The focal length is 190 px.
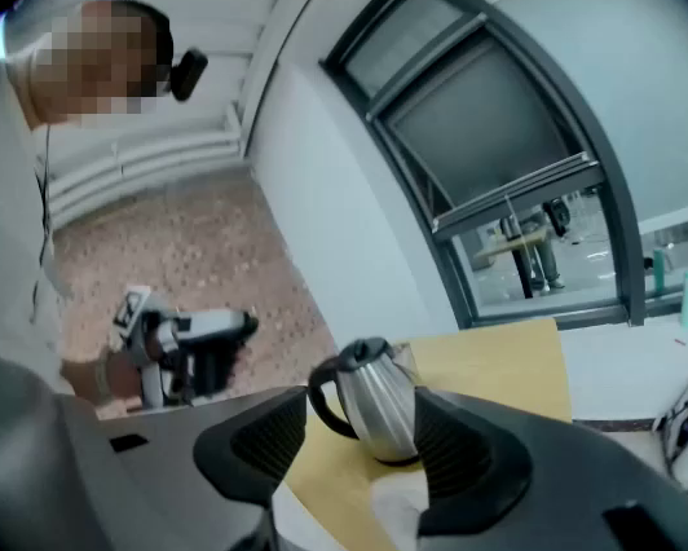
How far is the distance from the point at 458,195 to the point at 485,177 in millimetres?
200

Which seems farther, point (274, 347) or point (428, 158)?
point (274, 347)

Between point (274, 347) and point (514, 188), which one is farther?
point (274, 347)

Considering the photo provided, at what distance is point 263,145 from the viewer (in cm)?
153.9

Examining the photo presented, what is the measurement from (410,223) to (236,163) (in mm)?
1815

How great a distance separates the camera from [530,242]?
1197mm

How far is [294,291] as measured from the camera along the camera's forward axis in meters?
1.737

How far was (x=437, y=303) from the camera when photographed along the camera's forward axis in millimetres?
969

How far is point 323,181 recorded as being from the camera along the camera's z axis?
1137 mm

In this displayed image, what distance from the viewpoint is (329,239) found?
1295 millimetres

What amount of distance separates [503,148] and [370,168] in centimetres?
73.2

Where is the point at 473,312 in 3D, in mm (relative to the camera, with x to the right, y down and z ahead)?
(852, 232, 1120)

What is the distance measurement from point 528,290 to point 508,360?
1601 mm

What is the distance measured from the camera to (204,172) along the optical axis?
156.9 cm

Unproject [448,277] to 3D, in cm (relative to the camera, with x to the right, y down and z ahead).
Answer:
(58.3, 0.4, 101.8)

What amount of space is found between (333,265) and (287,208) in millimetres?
654

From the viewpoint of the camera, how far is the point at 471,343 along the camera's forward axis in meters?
0.480

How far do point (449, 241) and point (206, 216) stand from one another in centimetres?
190.2

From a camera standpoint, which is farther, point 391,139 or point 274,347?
point 274,347

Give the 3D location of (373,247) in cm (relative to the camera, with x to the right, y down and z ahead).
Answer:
(15.4, -14.9, 103.3)

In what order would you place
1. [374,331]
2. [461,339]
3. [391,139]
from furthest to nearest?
[374,331] → [391,139] → [461,339]

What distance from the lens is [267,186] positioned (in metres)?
1.722

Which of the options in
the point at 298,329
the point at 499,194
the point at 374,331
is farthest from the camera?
the point at 298,329
